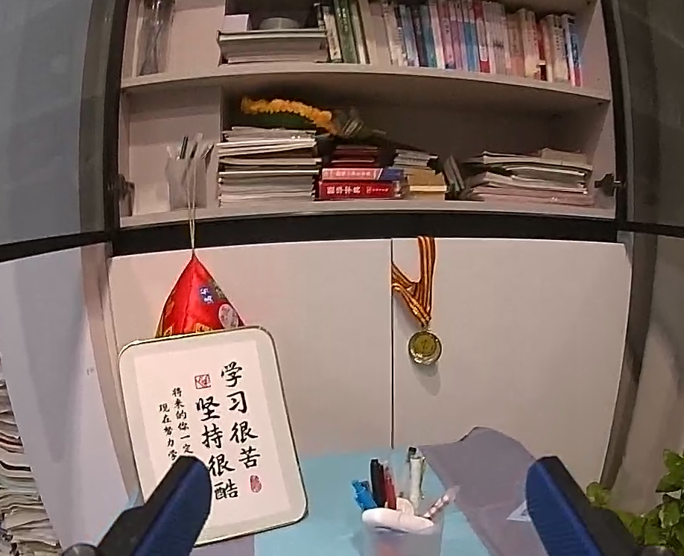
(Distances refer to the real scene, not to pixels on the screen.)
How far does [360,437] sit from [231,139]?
2.061 ft

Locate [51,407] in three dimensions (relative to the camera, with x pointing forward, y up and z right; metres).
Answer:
(0.720, -0.223, -0.562)

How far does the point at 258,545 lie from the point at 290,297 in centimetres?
44.1

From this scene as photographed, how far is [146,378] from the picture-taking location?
0.48 metres

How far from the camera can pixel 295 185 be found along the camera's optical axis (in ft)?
2.74

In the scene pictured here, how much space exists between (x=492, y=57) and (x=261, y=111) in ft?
1.71

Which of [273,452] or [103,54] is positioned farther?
[103,54]

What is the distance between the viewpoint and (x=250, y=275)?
785 millimetres

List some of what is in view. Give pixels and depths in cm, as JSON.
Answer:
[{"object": "glossy white framed calligraphy board", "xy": [212, 435], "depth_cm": 48.4}]

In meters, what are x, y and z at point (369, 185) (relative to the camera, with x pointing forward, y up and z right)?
(0.808, 0.165, 0.047)

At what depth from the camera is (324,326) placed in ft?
2.65

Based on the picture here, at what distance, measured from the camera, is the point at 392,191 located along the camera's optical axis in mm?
813

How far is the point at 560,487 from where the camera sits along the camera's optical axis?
85mm

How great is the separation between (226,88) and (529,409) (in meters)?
0.90

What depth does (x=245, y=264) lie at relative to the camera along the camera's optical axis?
0.78m

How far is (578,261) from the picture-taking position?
836 millimetres

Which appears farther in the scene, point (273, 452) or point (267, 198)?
point (267, 198)

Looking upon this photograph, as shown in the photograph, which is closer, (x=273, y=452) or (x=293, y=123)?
(x=273, y=452)
